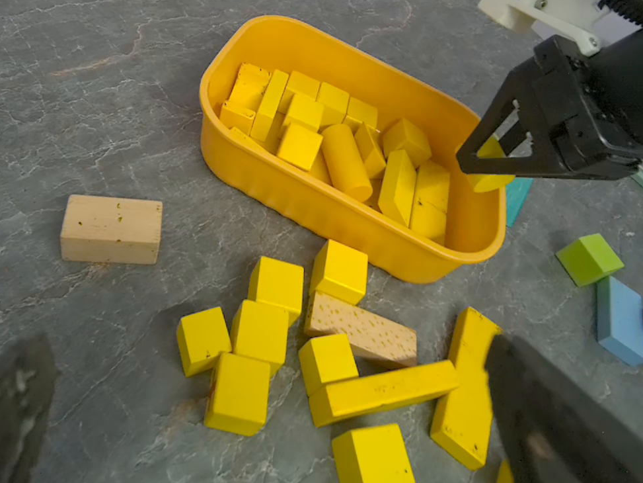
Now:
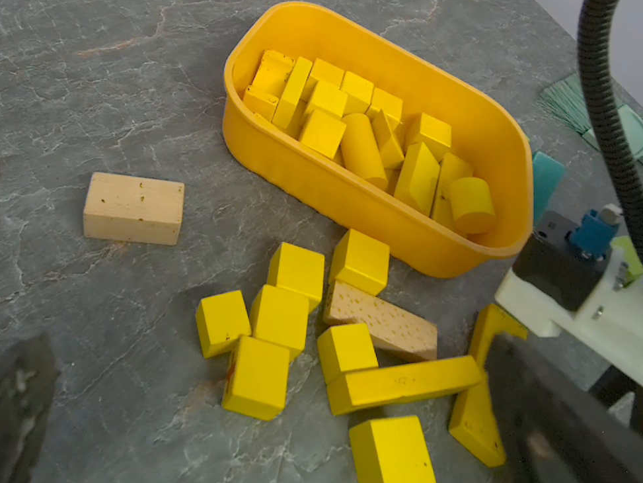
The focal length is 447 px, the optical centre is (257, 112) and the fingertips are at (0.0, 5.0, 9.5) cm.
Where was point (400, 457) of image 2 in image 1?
[381, 465]
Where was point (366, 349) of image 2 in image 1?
[346, 358]
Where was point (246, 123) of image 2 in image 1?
[222, 138]
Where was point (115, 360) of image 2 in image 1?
[95, 384]
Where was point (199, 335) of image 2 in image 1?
[179, 354]
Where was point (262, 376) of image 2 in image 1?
[243, 392]
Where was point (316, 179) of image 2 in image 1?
[294, 192]
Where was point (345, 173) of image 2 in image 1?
[321, 185]
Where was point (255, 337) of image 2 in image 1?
[235, 353]
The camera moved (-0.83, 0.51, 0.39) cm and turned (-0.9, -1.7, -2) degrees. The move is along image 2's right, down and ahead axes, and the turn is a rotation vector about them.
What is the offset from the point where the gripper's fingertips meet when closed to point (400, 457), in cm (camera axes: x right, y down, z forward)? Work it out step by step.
Same point in image 1: (381, 465)
Lens distortion: small
With the camera's turn undone = (381, 465) rotated by (0.9, 1.7, 2) degrees = (382, 461)
Parallax in x = 382 − 400 = -18 px
Pixels from centre = 382 − 257 = 125 px
Depth = (focal length × move right − pixels from centre × move ahead) ÷ parallax = (447 × (-0.83) − 125 × 0.39) ÷ (-18) = (-371.01 − 48.75) ÷ (-18) = -419.76 ÷ (-18) = 23.3 cm
Right of the camera ≈ 7.5 cm
Down from the camera ≈ 16.9 cm
Offset = (right, down, depth) − fingertips = (7.5, 16.9, 23.3) − (0.0, 5.0, 9.5) = (7.5, 11.9, 13.8) cm
Would the fingertips close on that exact spot? no
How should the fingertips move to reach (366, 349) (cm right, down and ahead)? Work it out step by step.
Same point in image 1: (346, 358)
Lens distortion: small
With the camera's turn undone = (346, 358) rotated by (0.9, 1.7, 2) degrees = (351, 354)
Parallax in x = 351 − 366 = -15 px
Pixels from centre = 351 − 257 = 94 px
Depth = (focal length × move right − pixels from centre × move ahead) ÷ parallax = (447 × (-0.83) − 94 × 0.39) ÷ (-15) = (-371.01 − 36.66) ÷ (-15) = -407.67 ÷ (-15) = 27.2 cm
Right of the camera ≈ 6.7 cm
Down from the camera ≈ 13.5 cm
Offset = (right, down, depth) − fingertips = (6.7, 13.5, 27.2) − (0.0, 5.0, 9.5) = (6.7, 8.5, 17.7) cm
Would the fingertips close on that exact spot? no
